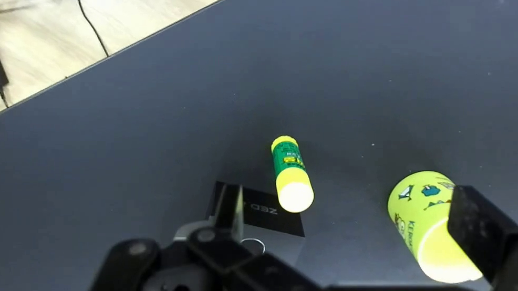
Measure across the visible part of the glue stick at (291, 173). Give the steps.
Real size ≈ 2.8 cm
Edge pixels: (276, 177), (305, 171)
Size in the image = √((305 - 276)² + (177 - 171)²) = 30 px
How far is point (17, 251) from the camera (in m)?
0.470
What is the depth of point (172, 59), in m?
0.392
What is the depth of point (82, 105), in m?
0.404
